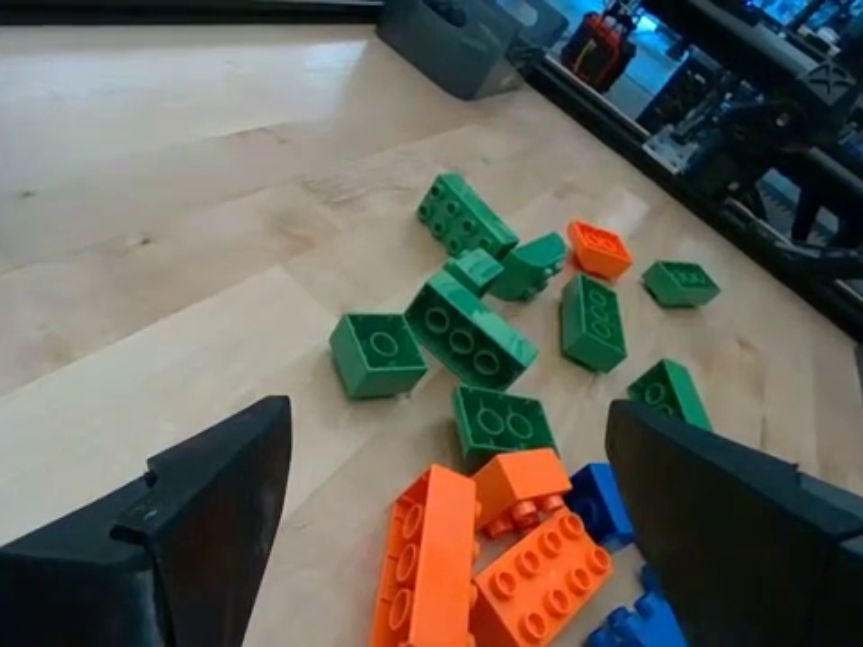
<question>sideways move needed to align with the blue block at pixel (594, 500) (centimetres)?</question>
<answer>7.5 cm to the right</answer>
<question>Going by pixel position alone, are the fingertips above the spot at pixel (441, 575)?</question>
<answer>Yes</answer>
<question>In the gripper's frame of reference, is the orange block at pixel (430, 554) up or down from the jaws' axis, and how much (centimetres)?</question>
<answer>7.8 cm down</answer>
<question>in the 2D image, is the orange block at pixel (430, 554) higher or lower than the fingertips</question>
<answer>Lower</answer>
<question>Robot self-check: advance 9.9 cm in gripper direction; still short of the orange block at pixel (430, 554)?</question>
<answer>No</answer>
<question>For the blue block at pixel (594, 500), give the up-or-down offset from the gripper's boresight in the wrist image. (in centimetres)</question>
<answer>9.8 cm down</answer>
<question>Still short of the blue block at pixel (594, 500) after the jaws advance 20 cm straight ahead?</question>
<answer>No</answer>
